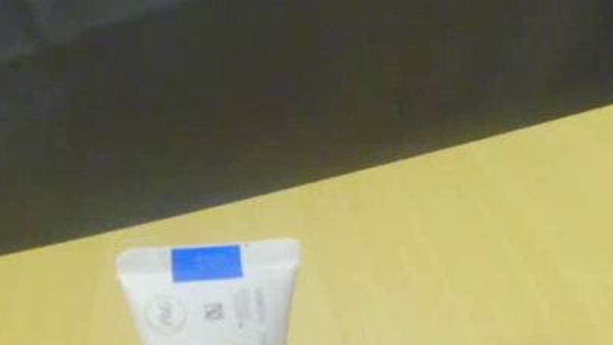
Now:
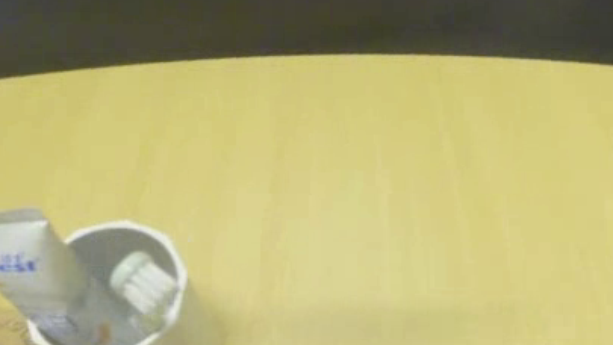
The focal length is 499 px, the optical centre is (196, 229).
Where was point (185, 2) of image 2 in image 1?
[171, 138]
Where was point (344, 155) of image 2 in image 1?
[421, 292]
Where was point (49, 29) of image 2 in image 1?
[18, 191]
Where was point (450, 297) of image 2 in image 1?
out of view
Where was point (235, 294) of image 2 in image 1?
out of view
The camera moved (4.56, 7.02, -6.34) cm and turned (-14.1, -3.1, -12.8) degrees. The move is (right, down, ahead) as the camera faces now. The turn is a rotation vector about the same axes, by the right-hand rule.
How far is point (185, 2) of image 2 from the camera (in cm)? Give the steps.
Match in image 1: (171, 138)
Lens distortion: too large to triangulate
Depth ~ 47.9 cm
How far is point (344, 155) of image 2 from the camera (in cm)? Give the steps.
Match in image 1: (421, 292)
Lens distortion: too large to triangulate
Depth ~ 36.3 cm
